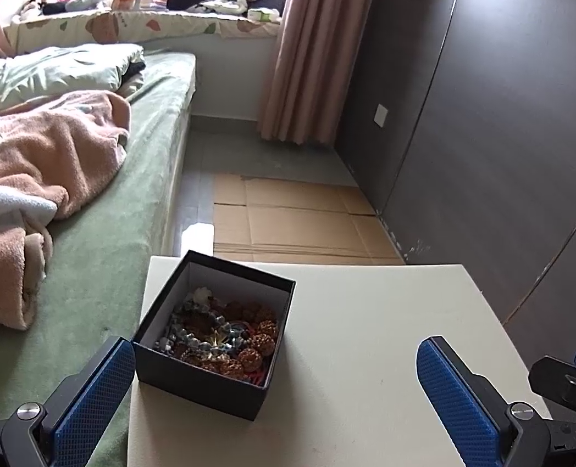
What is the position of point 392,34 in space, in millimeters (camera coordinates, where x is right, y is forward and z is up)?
(474, 1269, 888)

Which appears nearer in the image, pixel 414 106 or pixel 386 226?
pixel 414 106

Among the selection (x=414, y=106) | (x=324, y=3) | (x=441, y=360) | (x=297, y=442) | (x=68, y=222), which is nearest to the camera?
(x=441, y=360)

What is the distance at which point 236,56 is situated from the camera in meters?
1.525

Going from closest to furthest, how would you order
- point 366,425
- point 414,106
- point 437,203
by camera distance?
1. point 366,425
2. point 437,203
3. point 414,106

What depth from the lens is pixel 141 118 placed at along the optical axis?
2.230ft

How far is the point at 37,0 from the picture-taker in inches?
50.82

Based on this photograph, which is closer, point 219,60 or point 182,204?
point 182,204

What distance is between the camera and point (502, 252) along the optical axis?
749 mm

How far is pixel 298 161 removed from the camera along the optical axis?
1.672 m

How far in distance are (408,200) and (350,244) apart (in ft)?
0.898

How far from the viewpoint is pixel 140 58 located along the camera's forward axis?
989 mm

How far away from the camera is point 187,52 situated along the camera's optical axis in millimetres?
1454

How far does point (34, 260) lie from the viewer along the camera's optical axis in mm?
260

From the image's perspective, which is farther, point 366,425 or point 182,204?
point 182,204

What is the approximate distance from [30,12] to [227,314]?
2.059 meters

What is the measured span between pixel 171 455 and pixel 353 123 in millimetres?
1702

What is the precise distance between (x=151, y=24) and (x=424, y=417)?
1780mm

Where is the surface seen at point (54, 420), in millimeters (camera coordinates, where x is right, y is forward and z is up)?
(-55, 57, -45)

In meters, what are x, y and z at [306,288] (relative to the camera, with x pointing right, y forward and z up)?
(0.021, 0.377, -0.062)

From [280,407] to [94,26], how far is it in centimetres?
180.5

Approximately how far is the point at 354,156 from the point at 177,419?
157.8 centimetres

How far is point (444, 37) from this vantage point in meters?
0.947
